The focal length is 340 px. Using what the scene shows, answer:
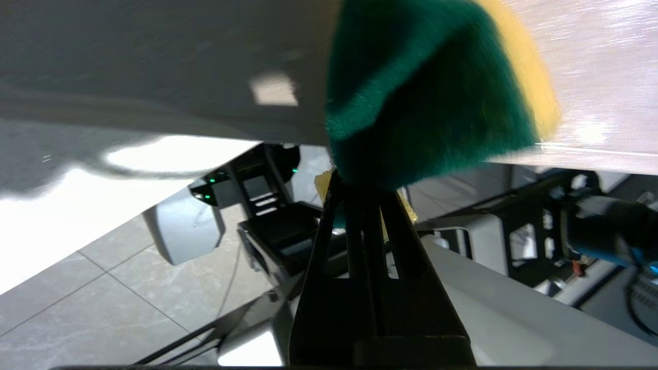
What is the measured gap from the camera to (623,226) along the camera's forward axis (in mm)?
414

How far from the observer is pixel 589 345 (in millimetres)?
224

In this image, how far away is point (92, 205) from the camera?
8.56 inches

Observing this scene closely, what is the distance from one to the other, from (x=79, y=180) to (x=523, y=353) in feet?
1.03

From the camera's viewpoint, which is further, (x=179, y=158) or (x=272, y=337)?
(x=272, y=337)

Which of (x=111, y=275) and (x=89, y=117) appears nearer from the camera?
(x=89, y=117)

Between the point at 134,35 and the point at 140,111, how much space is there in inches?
1.70

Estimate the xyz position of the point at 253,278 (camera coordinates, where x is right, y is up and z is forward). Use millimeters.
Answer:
(-322, -370, 1401)

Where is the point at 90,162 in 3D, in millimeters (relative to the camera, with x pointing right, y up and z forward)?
(-148, 17, 205)

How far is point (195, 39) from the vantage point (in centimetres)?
20.1

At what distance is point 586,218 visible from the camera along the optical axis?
45.2 cm

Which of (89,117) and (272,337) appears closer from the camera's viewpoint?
(89,117)

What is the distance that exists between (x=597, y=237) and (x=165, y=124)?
20.52 inches

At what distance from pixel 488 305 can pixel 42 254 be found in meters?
0.33

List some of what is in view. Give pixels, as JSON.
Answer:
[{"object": "sponge", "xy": [426, 87]}]

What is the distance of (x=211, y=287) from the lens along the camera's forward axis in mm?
1328

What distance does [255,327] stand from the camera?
1.064 feet

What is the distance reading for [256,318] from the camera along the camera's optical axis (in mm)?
338
